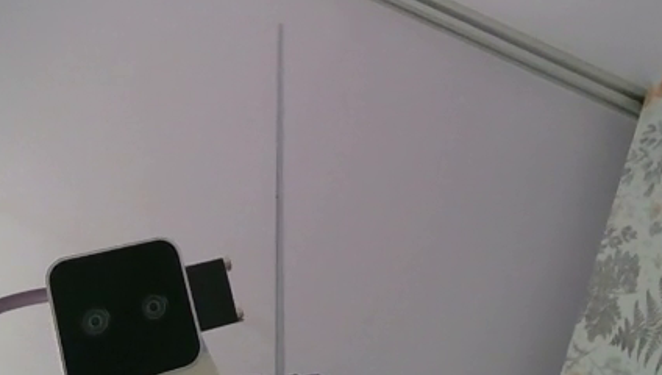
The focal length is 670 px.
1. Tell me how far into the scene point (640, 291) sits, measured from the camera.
approximately 72.0 cm
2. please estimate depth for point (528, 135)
approximately 86.5 cm
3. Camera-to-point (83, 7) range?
approximately 75.6 cm
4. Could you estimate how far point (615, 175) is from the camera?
approximately 88.5 cm
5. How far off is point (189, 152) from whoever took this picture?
approximately 76.1 cm
